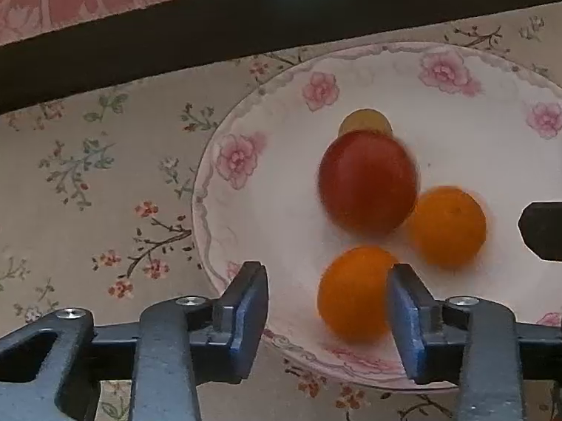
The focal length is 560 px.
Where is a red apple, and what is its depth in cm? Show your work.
Position in the image: (367, 182)
Edges: (317, 183), (418, 183)
Size in pixels = 418 - 317 = 101 px
Real size ≈ 4.0 cm
Depth = focal length × real size / size in pixels = 560 × 4.0 / 101 = 22.2 cm
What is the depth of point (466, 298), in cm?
11.3
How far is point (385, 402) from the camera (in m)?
0.187
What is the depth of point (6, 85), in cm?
29.9
